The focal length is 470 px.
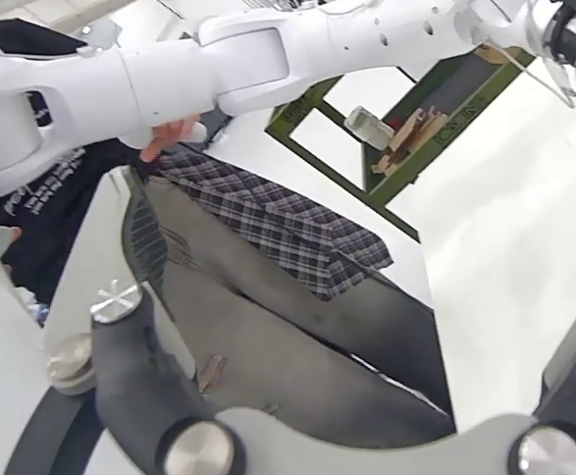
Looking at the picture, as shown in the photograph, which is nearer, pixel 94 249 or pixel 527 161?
pixel 94 249

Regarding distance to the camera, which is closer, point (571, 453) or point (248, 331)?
point (571, 453)

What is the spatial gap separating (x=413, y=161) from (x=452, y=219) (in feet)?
1.653

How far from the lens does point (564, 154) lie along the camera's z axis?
465 millimetres

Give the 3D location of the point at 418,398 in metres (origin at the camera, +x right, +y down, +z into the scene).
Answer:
(0.238, 0.301, 0.907)

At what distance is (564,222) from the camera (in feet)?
1.419

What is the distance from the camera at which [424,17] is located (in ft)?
1.250

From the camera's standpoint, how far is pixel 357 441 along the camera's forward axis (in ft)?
2.859

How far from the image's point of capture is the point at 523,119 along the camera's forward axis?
0.559 metres

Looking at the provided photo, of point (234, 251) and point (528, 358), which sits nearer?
point (528, 358)

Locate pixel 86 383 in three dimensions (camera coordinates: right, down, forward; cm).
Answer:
(-3.3, 2.3, 9.1)

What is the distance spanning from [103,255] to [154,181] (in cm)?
69.2

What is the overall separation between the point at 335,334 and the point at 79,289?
0.797 m

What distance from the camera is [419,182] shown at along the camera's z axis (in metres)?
0.735

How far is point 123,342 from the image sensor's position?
86 millimetres

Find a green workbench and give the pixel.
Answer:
(464, 119)

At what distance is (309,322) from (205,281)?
19.9 centimetres

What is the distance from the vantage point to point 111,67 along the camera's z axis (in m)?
0.491
